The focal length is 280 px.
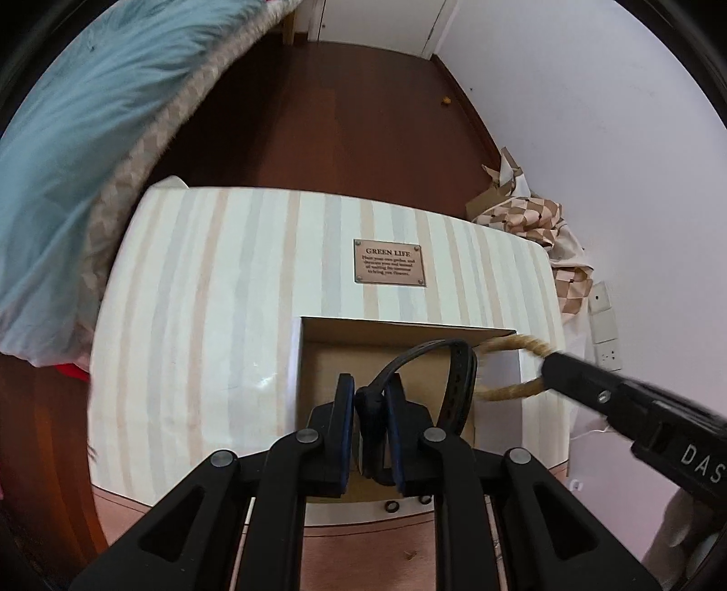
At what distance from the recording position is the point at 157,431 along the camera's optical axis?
181 mm

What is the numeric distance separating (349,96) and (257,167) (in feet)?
2.15

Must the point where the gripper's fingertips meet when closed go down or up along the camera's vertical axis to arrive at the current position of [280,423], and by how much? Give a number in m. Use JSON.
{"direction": "down", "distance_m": 0.061}

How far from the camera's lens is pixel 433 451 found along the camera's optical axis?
7.2 cm

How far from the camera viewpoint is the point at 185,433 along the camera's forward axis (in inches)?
7.40

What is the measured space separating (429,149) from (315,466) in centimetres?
123.0

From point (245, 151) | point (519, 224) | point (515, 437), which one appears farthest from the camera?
point (245, 151)

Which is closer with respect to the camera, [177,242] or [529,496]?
[529,496]

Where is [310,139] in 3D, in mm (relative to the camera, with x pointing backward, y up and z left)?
(-900, 637, 205)

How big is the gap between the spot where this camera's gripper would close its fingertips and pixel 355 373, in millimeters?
109

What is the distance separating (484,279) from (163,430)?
1.211 ft

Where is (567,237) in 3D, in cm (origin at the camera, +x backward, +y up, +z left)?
(-68.2, 21.9, -62.9)

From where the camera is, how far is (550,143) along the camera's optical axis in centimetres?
71.8

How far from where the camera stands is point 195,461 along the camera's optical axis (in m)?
0.18

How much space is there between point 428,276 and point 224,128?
3.554 ft

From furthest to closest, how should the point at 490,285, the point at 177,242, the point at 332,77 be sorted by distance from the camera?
the point at 332,77
the point at 490,285
the point at 177,242

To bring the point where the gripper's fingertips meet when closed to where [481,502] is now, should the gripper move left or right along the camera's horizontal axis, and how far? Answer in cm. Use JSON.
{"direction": "right", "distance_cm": 2.8}

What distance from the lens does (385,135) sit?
3.253 feet

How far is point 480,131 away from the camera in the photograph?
1128 millimetres

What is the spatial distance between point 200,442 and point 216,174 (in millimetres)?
886

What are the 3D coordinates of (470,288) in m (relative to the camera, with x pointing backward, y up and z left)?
(-0.294, 0.022, -0.118)

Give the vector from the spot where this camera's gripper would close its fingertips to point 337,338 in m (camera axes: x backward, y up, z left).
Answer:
(-0.088, 0.012, 0.021)

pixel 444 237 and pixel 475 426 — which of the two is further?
pixel 444 237

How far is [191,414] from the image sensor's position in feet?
0.64

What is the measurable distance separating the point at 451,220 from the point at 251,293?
243mm

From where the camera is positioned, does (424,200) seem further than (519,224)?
Yes

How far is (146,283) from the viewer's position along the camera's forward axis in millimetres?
217
